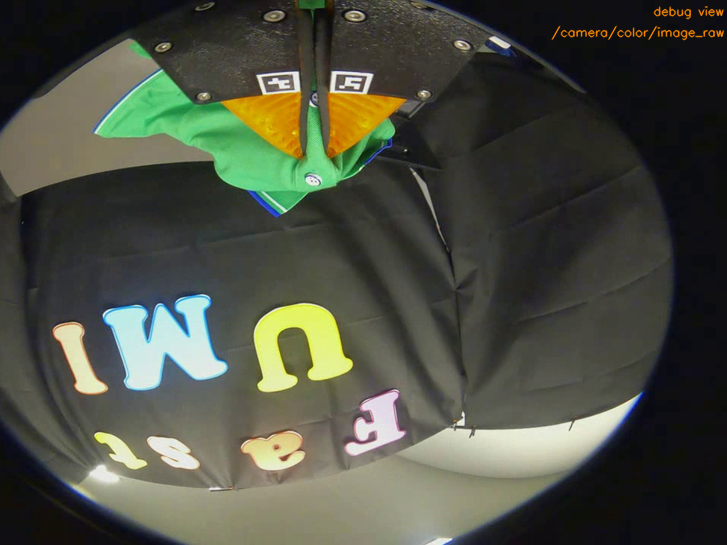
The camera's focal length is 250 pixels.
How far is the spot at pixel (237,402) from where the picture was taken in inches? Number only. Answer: 24.9
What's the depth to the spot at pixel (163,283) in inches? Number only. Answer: 22.2
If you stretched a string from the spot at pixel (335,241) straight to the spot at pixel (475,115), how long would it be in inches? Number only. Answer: 33.1
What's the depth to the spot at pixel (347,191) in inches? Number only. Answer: 35.2
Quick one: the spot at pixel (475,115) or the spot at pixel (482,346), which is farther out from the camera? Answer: spot at pixel (482,346)
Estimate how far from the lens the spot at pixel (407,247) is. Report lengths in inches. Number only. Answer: 36.5
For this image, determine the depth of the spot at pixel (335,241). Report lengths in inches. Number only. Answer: 33.3
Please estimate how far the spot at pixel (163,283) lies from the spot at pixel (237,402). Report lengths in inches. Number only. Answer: 19.9
